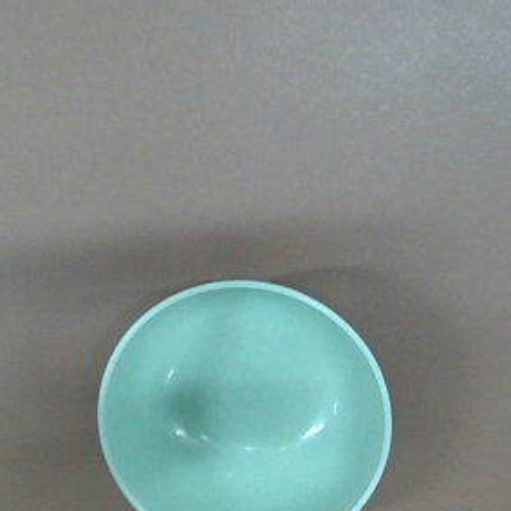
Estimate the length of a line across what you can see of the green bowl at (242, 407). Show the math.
Physical span ≈ 14.0 cm
Edge pixels: (100, 418), (390, 418)
Span in the image = 390 − 100 = 290 px
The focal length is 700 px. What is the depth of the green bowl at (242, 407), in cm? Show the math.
Depth = focal length × physical span ÷ span in the image = 700 × 14.0 ÷ 290 = 33.8 cm
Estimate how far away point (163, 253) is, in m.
0.35
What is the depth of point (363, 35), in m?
0.33
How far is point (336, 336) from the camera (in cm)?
33.9
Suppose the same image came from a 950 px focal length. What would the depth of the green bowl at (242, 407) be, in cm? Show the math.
Depth = focal length × physical span ÷ span in the image = 950 × 14.0 ÷ 290 = 45.9 cm
